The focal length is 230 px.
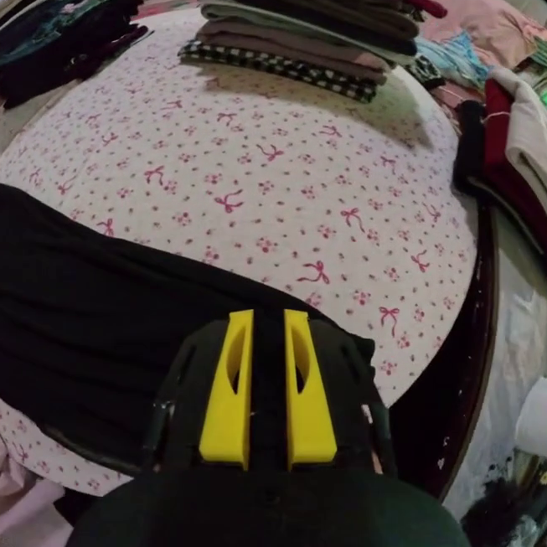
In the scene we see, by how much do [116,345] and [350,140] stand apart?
0.483 meters

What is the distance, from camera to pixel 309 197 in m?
0.331

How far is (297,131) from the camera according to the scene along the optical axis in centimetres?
37.6

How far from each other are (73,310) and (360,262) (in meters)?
0.384

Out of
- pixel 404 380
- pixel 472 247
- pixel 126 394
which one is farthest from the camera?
pixel 472 247

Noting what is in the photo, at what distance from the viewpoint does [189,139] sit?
13.53 inches

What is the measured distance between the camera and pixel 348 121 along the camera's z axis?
40.8 centimetres

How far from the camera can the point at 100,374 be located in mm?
216

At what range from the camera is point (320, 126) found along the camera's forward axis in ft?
1.275

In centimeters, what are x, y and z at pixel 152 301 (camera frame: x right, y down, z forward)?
(-14.0, 2.8, 25.1)

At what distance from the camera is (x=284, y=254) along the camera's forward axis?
0.978 feet

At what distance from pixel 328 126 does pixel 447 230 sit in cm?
28.1

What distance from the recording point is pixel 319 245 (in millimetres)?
308

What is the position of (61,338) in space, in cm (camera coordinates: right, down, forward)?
(-27.0, 6.9, 21.8)

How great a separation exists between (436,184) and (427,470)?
1.698ft

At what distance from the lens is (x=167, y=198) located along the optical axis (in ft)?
0.998

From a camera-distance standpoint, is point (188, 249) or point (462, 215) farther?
point (462, 215)

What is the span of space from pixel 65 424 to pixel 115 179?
0.353m

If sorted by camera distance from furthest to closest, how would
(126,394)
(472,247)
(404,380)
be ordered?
(472,247) > (404,380) > (126,394)

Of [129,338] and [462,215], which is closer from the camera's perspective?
[129,338]

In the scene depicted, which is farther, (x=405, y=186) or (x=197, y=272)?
(x=405, y=186)

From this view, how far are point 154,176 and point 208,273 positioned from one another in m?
0.185

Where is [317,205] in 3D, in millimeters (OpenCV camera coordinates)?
(61, -97, 329)
